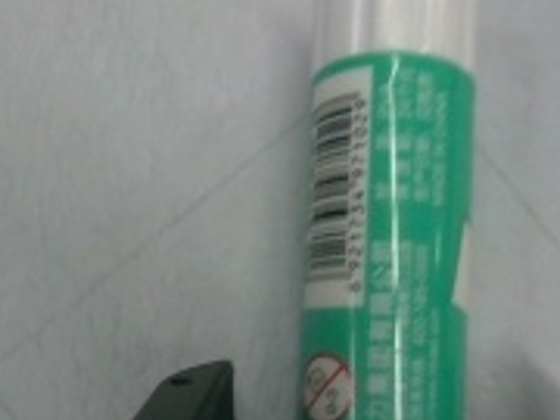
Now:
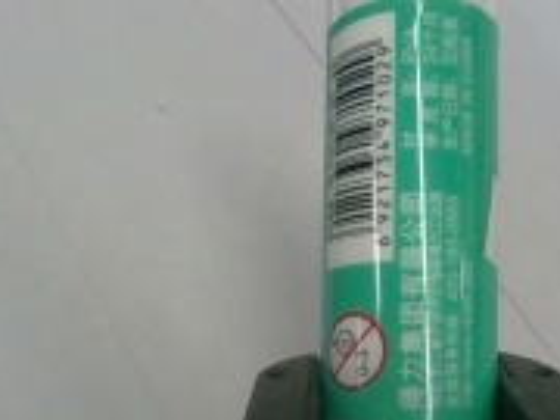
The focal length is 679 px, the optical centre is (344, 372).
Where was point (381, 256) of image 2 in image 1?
moved
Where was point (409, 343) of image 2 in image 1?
moved
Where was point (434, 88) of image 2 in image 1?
moved
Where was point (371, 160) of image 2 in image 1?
moved
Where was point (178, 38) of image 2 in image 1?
out of view
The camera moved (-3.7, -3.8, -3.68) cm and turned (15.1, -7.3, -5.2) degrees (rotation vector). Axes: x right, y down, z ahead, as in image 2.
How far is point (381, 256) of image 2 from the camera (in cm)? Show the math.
Match in image 1: it moved, so can't triangulate
Depth ≈ 7.4 cm
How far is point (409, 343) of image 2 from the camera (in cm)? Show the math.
Match in image 1: it moved, so can't triangulate
Depth ≈ 7.3 cm
